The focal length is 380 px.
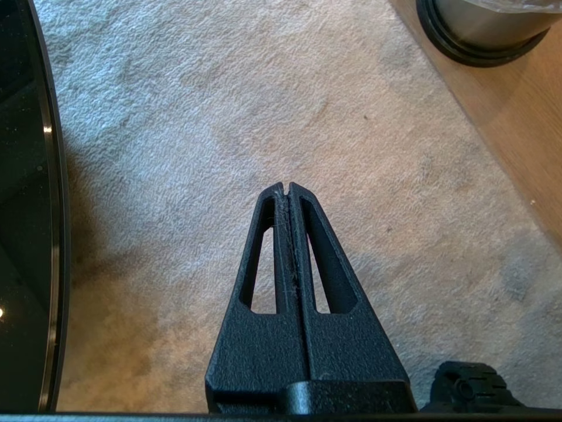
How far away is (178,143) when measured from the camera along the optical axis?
2.052 feet

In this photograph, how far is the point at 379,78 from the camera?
659 millimetres

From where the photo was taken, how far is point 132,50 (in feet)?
2.048

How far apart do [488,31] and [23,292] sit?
0.689 metres

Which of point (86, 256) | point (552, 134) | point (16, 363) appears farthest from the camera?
point (552, 134)

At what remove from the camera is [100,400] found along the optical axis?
1.980ft

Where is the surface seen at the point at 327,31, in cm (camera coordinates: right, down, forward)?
(7.6, -30.1, 65.4)

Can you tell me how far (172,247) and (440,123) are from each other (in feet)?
1.624

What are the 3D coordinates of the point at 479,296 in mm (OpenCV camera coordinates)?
(330, 144, 662)

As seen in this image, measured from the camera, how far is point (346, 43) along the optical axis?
0.656 m

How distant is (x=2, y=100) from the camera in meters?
0.190

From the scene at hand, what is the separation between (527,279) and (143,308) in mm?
645

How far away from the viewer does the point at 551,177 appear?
0.681 meters

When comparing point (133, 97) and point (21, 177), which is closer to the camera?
point (21, 177)

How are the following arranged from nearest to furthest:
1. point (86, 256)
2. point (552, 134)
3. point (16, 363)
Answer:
point (16, 363) → point (86, 256) → point (552, 134)

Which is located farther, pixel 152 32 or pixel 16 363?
pixel 152 32

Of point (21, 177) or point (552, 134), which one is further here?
point (552, 134)

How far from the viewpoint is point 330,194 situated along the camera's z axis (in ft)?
2.119

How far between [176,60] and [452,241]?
0.552m

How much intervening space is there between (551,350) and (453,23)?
56.6 centimetres

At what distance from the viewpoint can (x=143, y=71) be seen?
0.625 m

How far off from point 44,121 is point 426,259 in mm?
606

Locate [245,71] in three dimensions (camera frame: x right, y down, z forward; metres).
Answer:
(-0.061, -0.233, 0.639)
